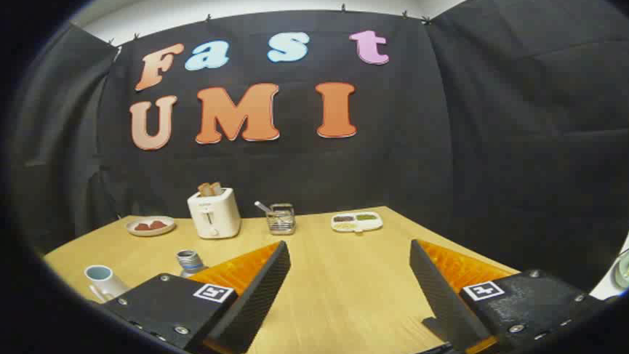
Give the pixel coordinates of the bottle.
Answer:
[189, 262]

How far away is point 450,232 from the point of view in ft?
3.23

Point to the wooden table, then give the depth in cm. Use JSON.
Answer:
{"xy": [337, 299], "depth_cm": 36.3}

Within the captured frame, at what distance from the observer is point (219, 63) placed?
873 mm

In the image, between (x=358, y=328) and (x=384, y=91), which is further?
(x=384, y=91)

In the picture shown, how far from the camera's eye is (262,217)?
0.94m

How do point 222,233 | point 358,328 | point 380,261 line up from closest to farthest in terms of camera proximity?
point 358,328, point 380,261, point 222,233

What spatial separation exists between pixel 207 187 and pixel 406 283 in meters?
0.69

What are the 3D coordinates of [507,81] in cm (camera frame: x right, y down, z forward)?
(73.8, -41.2, 59.7)

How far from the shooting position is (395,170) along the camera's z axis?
3.076ft

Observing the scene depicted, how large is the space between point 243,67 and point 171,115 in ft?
1.35

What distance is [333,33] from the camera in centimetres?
88.2

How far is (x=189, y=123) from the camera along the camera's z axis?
2.935ft

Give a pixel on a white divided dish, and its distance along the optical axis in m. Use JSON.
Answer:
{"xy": [358, 222], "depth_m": 0.736}

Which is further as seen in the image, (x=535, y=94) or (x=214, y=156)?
(x=214, y=156)

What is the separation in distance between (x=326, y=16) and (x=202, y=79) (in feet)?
2.24

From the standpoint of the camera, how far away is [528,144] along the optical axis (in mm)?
576

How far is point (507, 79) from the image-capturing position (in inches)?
23.36

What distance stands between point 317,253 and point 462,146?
2.665 ft

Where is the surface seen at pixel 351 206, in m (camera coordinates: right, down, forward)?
(0.149, 0.141, 0.947)

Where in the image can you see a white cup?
(102, 280)
